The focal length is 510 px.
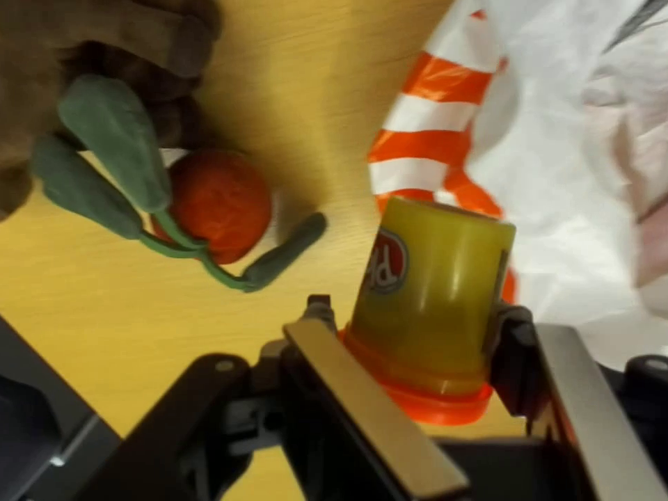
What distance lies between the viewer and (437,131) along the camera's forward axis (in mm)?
282

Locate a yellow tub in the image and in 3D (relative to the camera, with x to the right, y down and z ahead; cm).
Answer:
(431, 300), at (2.6, 1.3, 13.8)

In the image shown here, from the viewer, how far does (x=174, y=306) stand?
1.563 feet

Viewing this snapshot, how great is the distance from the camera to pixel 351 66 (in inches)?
12.35

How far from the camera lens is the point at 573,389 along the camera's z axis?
10.5cm

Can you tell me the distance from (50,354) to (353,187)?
40.8 cm

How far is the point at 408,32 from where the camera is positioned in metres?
0.298

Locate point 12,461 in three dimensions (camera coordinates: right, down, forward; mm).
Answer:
(-478, 315, 738)

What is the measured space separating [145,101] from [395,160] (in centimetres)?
15.6

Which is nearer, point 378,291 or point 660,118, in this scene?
point 378,291

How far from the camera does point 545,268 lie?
0.283 metres

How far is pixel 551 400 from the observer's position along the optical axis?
10.9 centimetres

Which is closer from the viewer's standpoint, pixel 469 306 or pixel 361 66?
pixel 469 306

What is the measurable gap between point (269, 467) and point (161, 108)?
52.2cm

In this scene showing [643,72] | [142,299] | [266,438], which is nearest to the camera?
[266,438]

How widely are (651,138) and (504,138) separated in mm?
135

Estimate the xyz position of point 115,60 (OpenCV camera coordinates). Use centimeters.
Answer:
(-12.3, -10.7, 28.3)

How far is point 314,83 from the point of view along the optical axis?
1.059 ft
